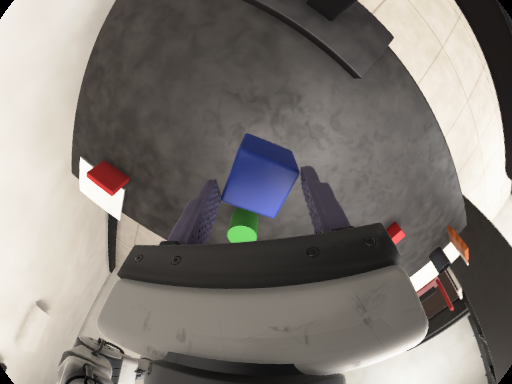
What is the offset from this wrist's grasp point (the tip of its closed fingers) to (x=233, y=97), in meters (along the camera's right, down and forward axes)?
(-0.041, -0.152, 0.132)

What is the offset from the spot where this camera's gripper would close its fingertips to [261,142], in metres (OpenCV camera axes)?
(0.002, -0.036, 0.006)

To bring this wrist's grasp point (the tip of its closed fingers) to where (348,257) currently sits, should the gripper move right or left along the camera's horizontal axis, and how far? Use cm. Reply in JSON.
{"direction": "right", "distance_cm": 2.7}

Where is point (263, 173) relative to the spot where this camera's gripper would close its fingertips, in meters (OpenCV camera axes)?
(0.003, -0.006, -0.015)

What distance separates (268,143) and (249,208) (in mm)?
61

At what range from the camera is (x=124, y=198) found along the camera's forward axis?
408mm

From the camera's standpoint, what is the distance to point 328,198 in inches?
3.96

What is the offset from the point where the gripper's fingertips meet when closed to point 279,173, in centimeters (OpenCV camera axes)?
(1.5, -0.6, -1.6)

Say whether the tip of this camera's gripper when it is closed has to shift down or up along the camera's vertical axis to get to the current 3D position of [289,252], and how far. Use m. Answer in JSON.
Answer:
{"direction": "down", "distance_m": 0.027}

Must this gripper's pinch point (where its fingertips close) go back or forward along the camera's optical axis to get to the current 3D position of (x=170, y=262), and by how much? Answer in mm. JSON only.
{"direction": "back", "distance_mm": 89}

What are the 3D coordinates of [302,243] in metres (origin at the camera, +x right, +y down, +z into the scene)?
(0.016, 0.018, 0.061)

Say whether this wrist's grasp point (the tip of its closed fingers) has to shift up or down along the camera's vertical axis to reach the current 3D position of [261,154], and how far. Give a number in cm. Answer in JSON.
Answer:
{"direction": "up", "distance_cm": 2.0}

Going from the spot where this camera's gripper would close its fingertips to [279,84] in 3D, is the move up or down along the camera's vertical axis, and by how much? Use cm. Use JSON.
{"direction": "up", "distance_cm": 17.0}

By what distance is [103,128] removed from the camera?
1.015 ft

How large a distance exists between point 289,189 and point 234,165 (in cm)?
4.6

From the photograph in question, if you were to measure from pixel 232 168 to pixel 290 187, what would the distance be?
1.84 inches

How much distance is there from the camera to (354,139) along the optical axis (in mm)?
309

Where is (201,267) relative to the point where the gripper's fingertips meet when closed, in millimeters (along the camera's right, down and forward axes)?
(-22, 34, -93)

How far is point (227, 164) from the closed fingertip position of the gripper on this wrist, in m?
0.21

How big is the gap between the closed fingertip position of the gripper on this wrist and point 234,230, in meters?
0.23
